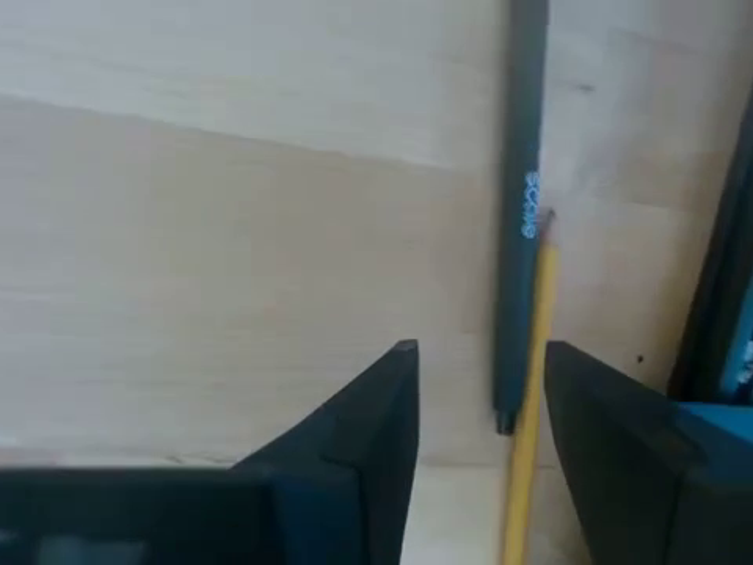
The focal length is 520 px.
How much should the hand move in the plane perpendicular to the gripper's axis to point right at the dark pencil, in inches?
=> Move 0.6 in right and 0.0 in up.
How far ahead of your fingertips is the dark pencil, counting only the way the gripper faces, in inches?
=> About 2.0 in along the axis.
